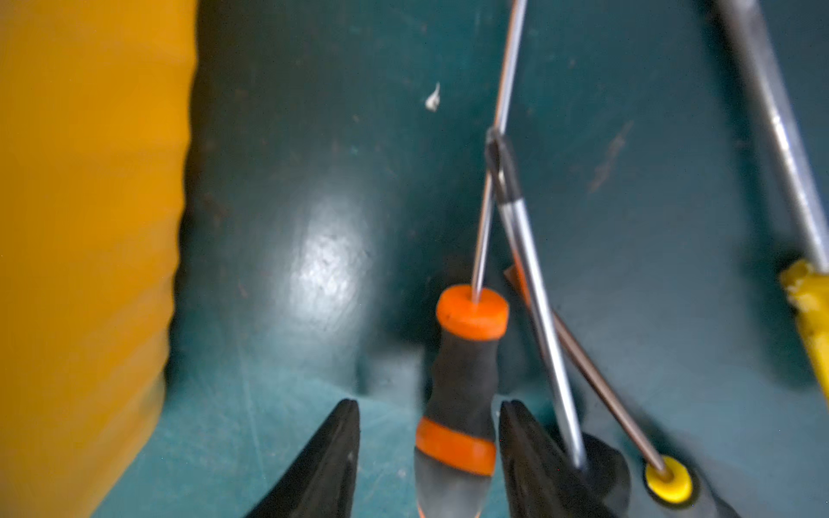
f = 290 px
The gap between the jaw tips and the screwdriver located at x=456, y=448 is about 1.5 centimeters.
